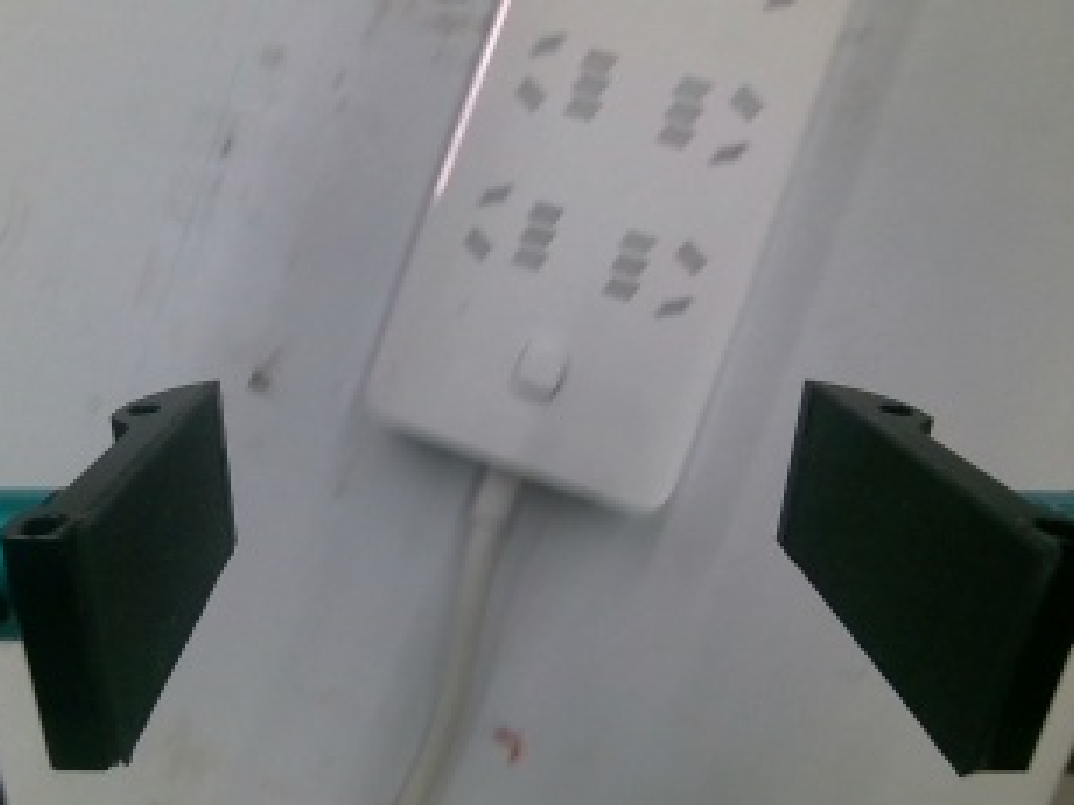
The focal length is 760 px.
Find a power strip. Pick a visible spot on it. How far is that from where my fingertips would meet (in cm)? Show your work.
Where the fingertips would meet: at (509, 463), depth ≈ 11.2 cm
Power strip: at (638, 99), depth ≈ 20.2 cm
Forward = object depth - fingertip depth = 20.2 - 11.2 = 9.0 cm
Right of the fingertips ≈ 4.3 cm
Down from the fingertips ≈ -9.2 cm
Distance = sqrt(forward^2 + right^2 + down^2) = sqrt(9.0^2 + 4.3^2 + (-9.2)^2) = 13.6 cm
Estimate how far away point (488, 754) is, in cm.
22.9
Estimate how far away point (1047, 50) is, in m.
0.216
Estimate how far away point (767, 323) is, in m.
0.222
